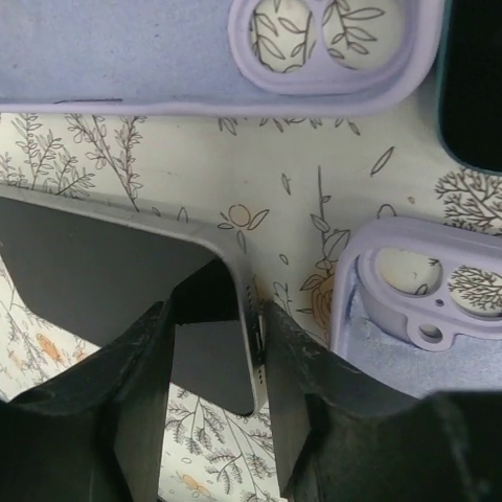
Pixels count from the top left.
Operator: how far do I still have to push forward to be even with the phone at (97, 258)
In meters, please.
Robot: That'd be 0.028 meters.
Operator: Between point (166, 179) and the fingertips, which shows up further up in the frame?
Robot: In the frame, point (166, 179) appears further up.
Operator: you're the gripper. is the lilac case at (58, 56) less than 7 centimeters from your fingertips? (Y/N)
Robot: N
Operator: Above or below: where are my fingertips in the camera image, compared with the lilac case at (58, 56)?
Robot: In the camera image, the fingertips are below the lilac case at (58, 56).
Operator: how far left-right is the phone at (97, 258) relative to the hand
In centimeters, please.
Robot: Looks like 4.8 centimeters left.
